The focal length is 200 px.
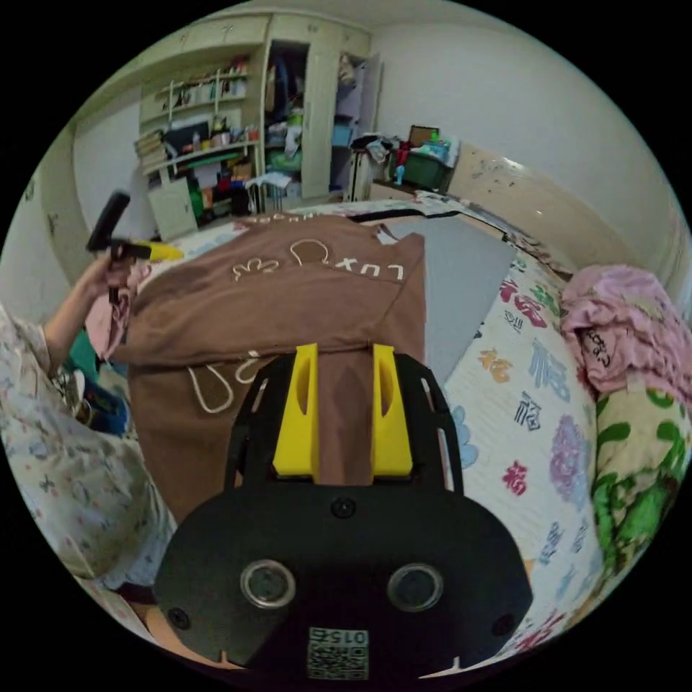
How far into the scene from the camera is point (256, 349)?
0.306 meters

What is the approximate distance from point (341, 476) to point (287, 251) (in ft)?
1.773

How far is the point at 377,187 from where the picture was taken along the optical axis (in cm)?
177.6

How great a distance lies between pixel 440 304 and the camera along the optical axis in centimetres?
43.1

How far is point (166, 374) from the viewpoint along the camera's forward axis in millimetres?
262

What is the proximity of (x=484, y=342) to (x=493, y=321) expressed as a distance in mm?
106

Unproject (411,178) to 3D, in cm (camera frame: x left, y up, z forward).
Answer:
(-74.5, 187.8, 164.8)

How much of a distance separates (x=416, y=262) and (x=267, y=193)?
2.678 meters

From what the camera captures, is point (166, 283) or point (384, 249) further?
point (384, 249)

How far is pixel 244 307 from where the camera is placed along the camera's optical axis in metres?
0.366

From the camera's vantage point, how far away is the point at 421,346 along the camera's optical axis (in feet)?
1.117

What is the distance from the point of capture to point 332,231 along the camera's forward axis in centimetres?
62.2

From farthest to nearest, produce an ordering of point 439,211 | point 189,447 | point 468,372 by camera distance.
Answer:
point 439,211 > point 468,372 > point 189,447

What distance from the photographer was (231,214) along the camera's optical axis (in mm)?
2205

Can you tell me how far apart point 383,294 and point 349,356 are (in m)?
0.182

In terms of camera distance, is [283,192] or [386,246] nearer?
[386,246]

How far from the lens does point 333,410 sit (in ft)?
0.866

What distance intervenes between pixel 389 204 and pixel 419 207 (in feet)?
0.817

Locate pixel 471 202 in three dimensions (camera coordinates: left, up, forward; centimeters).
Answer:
(-137.0, 160.9, 156.8)

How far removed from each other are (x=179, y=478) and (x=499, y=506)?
0.443 m

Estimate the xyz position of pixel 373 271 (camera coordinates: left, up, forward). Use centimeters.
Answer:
(-7.6, 20.0, 47.4)

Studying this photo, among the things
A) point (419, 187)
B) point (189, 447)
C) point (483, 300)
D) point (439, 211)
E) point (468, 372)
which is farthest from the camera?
point (419, 187)
